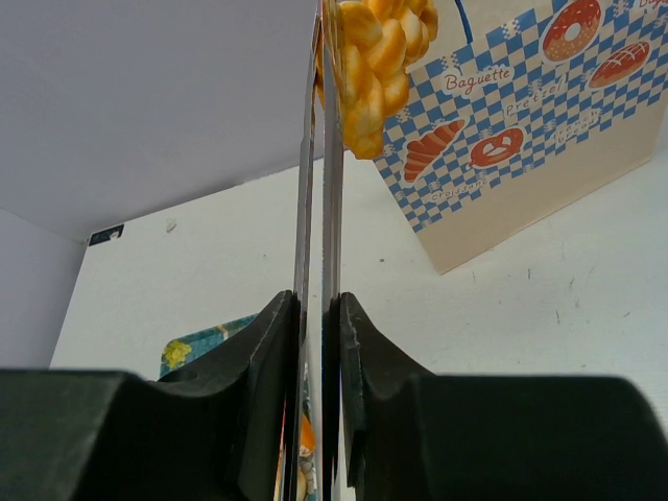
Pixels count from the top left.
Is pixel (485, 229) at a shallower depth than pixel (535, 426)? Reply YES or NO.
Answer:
NO
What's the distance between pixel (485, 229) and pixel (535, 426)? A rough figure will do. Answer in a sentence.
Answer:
It's about 0.48 m.
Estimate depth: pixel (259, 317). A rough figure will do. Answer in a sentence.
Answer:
The depth is 0.12 m.
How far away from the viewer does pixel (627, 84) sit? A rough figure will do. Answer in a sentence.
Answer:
The camera is 0.38 m from pixel (627, 84).
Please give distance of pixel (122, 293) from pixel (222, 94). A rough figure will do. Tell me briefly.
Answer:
About 0.45 m.
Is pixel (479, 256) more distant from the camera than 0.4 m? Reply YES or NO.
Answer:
YES
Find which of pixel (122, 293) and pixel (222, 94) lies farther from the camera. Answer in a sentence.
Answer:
The farther one is pixel (122, 293).
